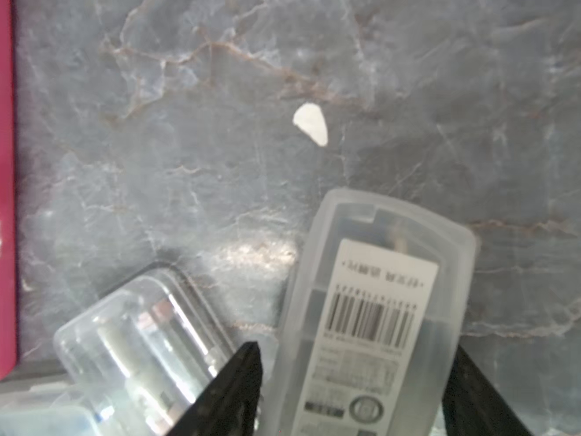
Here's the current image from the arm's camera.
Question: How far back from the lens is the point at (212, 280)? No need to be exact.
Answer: Approximately 4 inches.

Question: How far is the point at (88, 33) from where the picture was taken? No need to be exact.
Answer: It's roughly 4 inches from the lens.

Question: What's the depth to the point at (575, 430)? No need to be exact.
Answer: Approximately 3 inches.

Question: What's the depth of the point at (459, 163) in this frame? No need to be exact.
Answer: It's roughly 3 inches from the lens.

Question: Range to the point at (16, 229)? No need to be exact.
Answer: Depth: 5 inches.

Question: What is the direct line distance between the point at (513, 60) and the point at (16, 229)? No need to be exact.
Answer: 7 inches

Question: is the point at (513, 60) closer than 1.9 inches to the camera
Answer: No.

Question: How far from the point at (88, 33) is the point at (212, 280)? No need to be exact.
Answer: Around 3 inches.

